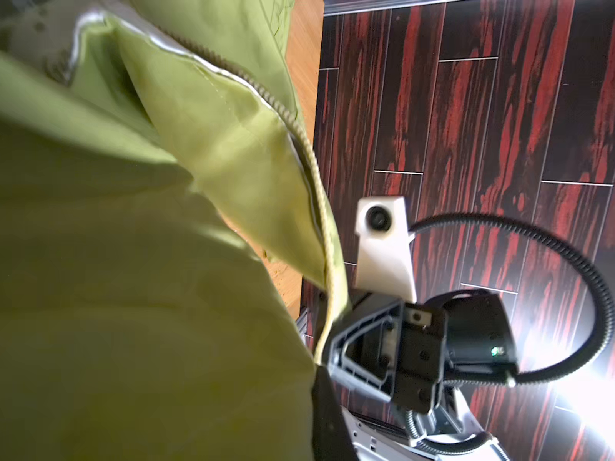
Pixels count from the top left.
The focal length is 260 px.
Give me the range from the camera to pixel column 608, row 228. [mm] It's 505 mm away.
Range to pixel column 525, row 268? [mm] I'd say 556 mm.
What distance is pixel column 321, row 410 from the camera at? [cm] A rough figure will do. Estimated at 7 cm.
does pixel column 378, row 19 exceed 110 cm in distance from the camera no
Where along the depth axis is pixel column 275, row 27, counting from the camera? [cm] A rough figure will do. About 32 cm.
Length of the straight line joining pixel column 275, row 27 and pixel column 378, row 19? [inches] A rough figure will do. I'd say 16 in.
